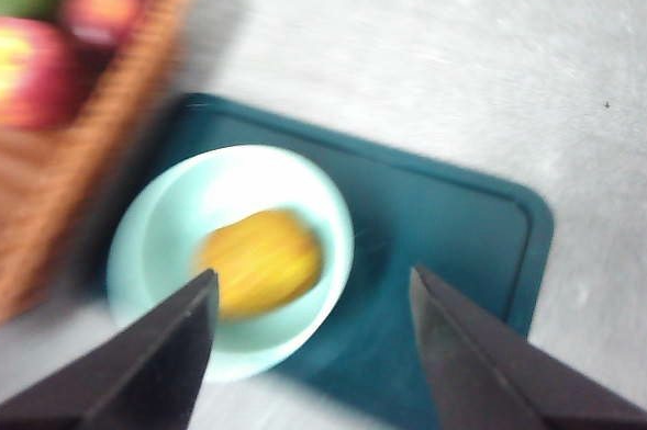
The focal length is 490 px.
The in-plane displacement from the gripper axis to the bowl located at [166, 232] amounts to 8.4 centimetres to the left and 6.6 centimetres down.
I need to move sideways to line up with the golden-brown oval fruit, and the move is 2.8 centimetres to the left.
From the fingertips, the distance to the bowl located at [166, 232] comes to 18.2 centimetres.
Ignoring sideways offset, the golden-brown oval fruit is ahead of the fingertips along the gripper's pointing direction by 12.0 centimetres.
